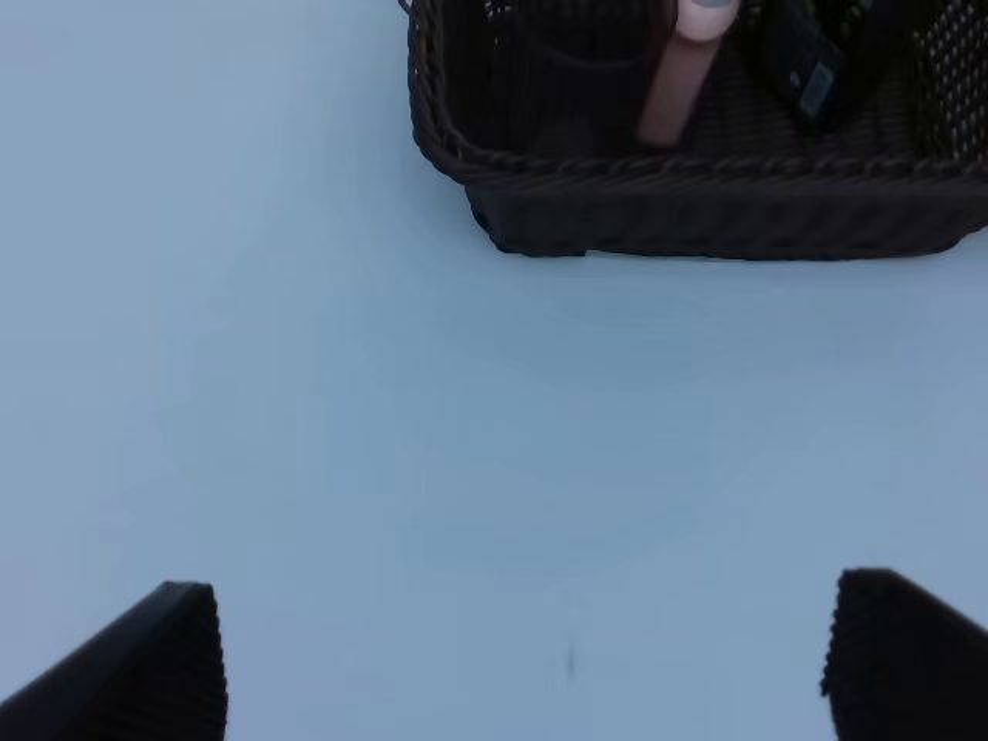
Input: Distance from the jaw tips to the dark basket at column 695, row 201 along the approach axis (cm)?
Output: 26.2
Input: Looking down from my wrist, is the dark basket at column 695, row 201 off to my left? Write 1 for yes and 0 for no.
Output: 0
